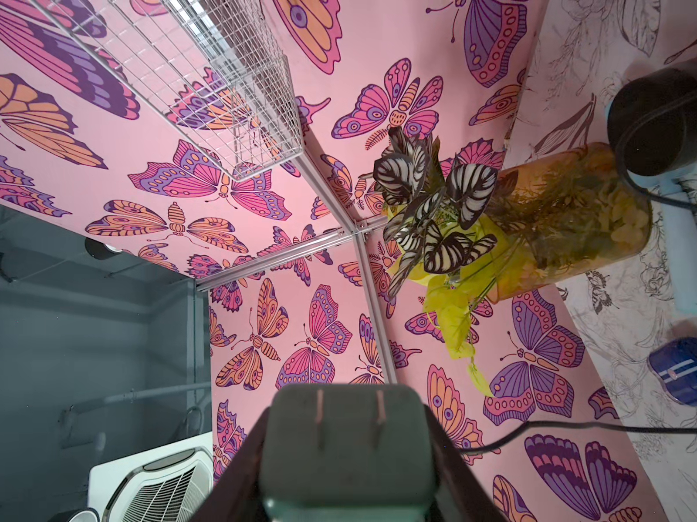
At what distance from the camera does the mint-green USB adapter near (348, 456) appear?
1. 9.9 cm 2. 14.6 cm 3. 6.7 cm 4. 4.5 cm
3. 6.7 cm
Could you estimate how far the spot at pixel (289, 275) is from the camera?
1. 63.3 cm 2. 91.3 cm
2. 91.3 cm
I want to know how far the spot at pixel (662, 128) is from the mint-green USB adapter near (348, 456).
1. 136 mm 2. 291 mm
2. 291 mm
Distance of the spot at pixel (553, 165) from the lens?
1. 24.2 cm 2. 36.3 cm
2. 36.3 cm
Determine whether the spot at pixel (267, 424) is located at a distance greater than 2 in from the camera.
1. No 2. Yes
2. Yes
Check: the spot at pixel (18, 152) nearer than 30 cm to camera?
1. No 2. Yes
1. No
